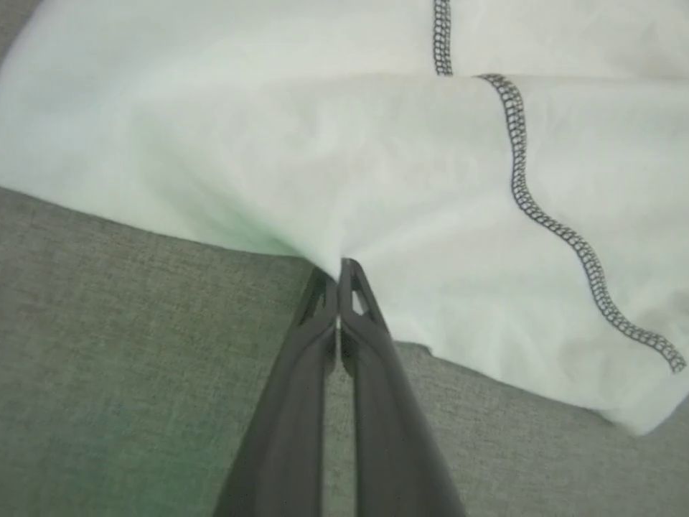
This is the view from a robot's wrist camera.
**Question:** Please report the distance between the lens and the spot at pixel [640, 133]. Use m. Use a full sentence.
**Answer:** Relative to the camera, the spot at pixel [640, 133] sits at a depth of 0.166 metres.

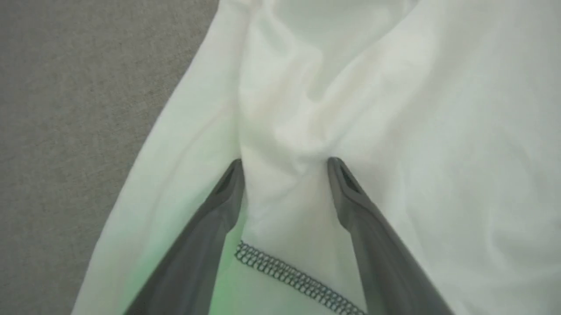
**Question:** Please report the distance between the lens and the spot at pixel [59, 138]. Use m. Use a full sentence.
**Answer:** Relative to the camera, the spot at pixel [59, 138] sits at a depth of 0.111 metres.

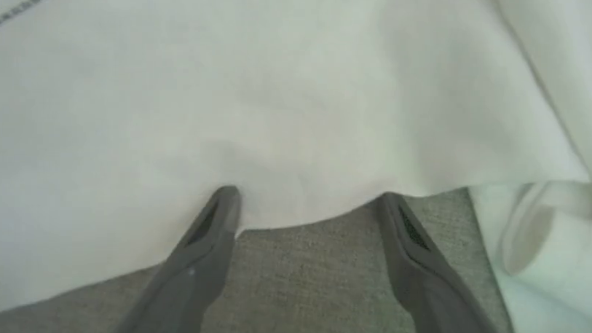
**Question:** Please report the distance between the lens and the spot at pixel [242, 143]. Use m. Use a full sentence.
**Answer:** Relative to the camera, the spot at pixel [242, 143] sits at a depth of 0.101 metres.

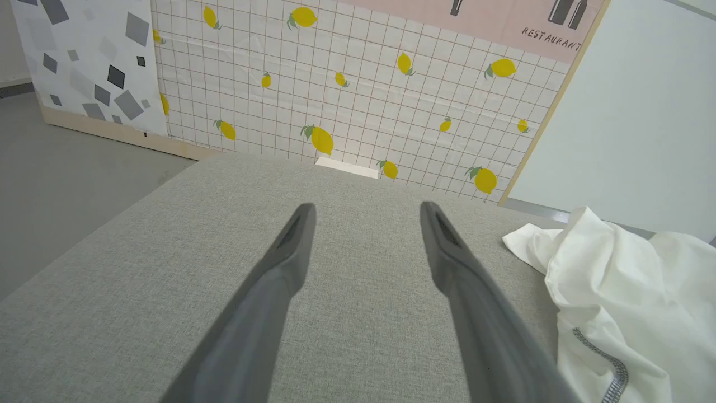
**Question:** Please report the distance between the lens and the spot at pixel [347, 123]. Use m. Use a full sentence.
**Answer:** Relative to the camera, the spot at pixel [347, 123] sits at a depth of 0.913 metres.

